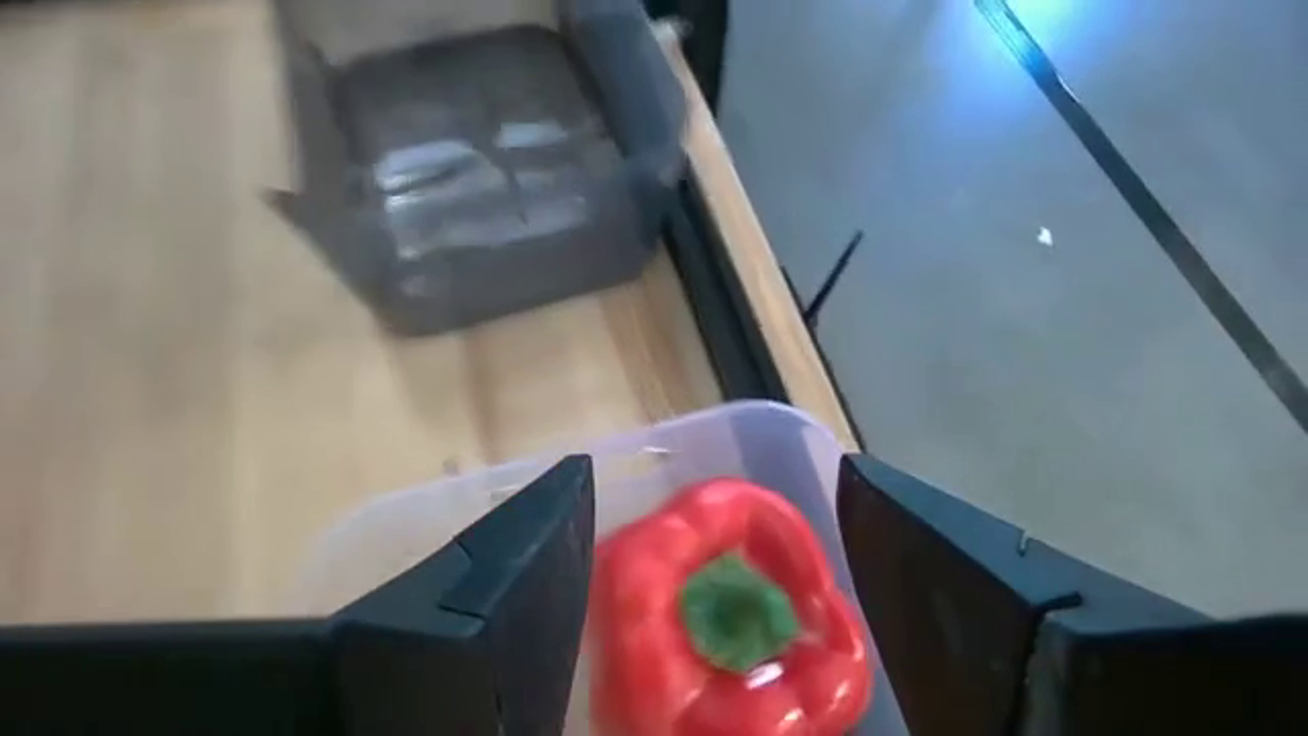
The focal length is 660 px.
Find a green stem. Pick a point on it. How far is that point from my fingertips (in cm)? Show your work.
Where the fingertips would meet: pixel (730, 484), depth: about 10.9 cm
Green stem: pixel (728, 612), depth: about 15.3 cm
Ahead = object depth - fingertip depth = 15.3 - 10.9 = 4.4 cm
Right of the fingertips: about 0.4 cm
Down from the fingertips: about 3.7 cm
Distance = sqrt(ahead^2 + right^2 + down^2) = sqrt(4.4^2 + 0.4^2 + 3.7^2) = 5.8 cm
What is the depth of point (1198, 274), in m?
1.445
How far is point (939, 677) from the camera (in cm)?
7.6
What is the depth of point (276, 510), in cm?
23.9
